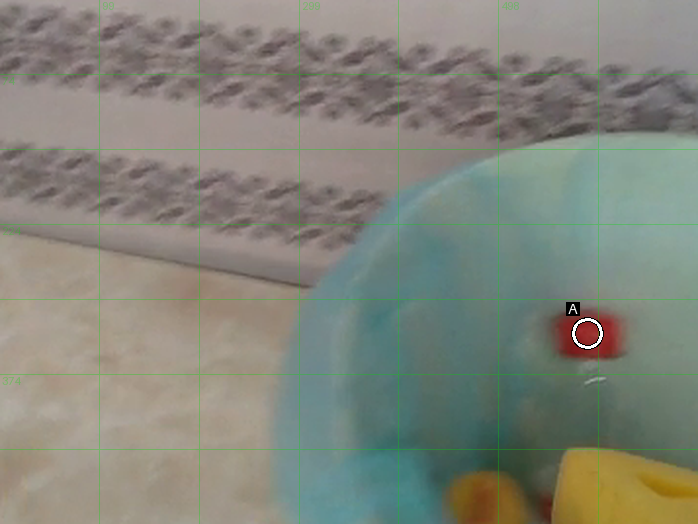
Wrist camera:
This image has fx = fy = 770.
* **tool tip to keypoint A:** 12.1 inches
